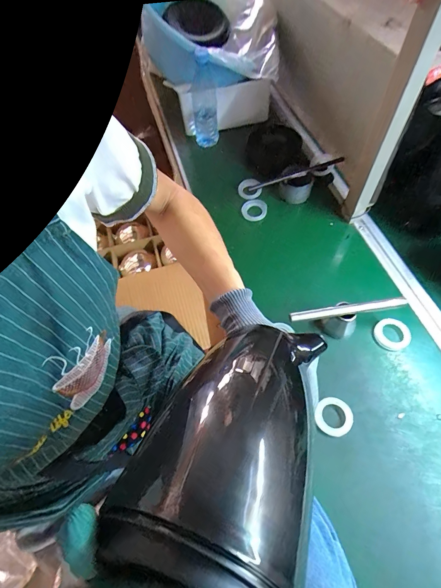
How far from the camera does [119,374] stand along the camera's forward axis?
1.355 feet

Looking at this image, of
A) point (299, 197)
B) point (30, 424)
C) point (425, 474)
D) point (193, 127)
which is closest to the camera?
point (30, 424)

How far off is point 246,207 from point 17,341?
1.985 ft

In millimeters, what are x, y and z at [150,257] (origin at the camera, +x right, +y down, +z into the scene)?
(-178, -92, 771)

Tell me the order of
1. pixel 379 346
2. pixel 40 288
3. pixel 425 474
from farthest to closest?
1. pixel 379 346
2. pixel 425 474
3. pixel 40 288

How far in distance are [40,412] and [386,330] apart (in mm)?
543

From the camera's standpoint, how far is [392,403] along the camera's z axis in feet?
1.66

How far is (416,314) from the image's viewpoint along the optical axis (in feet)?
1.87

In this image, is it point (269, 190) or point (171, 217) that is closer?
point (171, 217)

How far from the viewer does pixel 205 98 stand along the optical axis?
79.4 centimetres

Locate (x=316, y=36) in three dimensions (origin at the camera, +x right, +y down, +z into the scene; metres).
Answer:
(0.219, -0.587, 0.696)

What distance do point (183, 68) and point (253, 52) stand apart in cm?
17.8

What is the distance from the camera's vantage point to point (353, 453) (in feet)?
1.53

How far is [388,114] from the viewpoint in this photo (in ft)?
1.75

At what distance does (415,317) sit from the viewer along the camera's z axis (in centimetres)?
56.6

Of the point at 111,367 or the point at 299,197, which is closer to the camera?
the point at 111,367

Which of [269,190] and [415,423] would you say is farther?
[269,190]

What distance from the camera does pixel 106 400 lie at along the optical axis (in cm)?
38.5

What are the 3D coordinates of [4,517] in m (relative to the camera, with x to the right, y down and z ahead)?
(-0.264, 0.272, 0.372)

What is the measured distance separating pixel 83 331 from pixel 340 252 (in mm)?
543

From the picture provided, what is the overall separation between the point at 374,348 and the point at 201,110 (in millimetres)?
733

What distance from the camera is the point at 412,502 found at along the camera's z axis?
0.44m

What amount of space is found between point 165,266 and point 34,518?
1.714 ft
